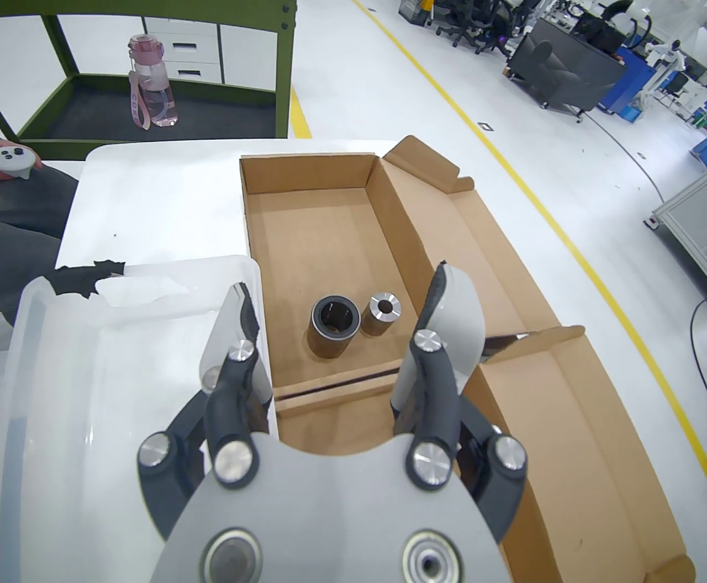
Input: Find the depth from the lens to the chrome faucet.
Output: chrome faucet not visible
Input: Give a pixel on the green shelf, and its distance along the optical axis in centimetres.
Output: (166, 110), 72.4 cm
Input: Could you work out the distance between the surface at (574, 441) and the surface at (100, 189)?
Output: about 74.0 cm
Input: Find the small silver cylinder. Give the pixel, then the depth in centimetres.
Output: (383, 312), 30.5 cm
